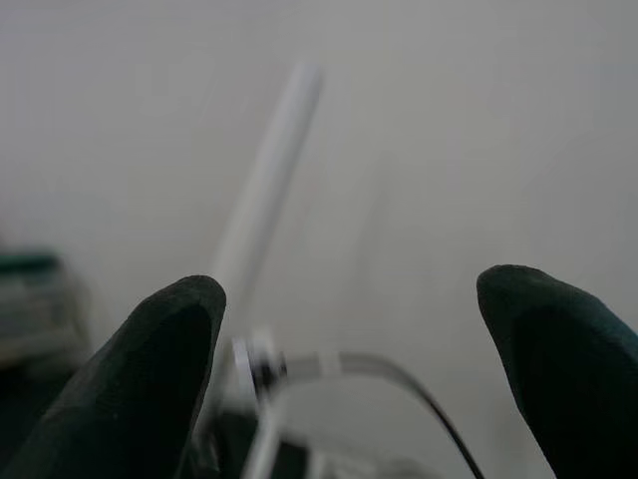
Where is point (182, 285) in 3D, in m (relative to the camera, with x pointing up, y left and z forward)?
(-0.009, 0.030, 0.087)

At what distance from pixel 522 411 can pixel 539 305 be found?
25 mm

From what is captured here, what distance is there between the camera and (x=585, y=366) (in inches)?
2.62

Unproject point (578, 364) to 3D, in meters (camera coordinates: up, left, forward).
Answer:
(-0.020, -0.044, 0.068)

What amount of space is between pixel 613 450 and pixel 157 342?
76mm

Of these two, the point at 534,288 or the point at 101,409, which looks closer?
the point at 101,409

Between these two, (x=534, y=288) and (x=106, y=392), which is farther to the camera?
(x=534, y=288)

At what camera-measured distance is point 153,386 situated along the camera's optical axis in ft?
0.22

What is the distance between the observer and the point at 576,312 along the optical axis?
7.2 centimetres

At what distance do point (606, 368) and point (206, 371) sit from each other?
0.245 ft

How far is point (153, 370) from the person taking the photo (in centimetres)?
6.7

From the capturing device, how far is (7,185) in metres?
0.89

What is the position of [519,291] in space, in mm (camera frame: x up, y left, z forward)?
(-10, -43, 86)

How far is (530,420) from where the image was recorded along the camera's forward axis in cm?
8.2

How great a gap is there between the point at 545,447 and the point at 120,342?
81 millimetres

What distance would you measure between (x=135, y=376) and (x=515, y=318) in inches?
2.92

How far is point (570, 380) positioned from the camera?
0.227ft

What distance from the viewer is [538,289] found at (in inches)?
3.24

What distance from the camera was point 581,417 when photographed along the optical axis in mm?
67
